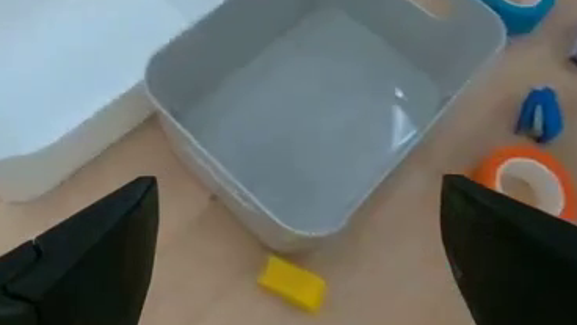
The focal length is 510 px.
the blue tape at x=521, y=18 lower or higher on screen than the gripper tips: Higher.
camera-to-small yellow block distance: 28.9cm.
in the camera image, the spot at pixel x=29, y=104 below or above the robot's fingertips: Above.
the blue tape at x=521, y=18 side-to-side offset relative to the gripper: 20.2cm to the right.
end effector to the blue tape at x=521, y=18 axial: 29.8cm.
